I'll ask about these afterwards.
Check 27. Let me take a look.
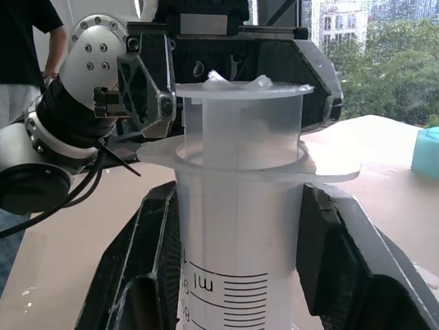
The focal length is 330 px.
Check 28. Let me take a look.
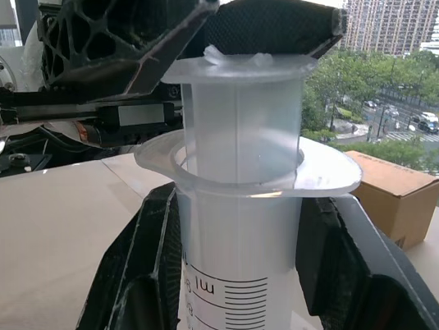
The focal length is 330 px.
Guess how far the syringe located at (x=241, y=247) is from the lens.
About 79 mm.
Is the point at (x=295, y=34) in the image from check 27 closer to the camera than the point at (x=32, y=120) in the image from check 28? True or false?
False.
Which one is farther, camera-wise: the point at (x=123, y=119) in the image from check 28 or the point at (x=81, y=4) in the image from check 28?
The point at (x=123, y=119) in the image from check 28.
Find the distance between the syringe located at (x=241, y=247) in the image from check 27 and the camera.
About 84 mm.
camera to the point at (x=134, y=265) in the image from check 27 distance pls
About 62 mm.
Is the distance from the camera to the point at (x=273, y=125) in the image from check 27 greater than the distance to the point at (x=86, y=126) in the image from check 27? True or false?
False.
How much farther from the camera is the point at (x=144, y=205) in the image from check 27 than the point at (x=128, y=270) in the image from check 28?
21 mm.
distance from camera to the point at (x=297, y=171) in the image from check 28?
About 78 mm.
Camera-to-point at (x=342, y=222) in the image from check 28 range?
About 70 mm.
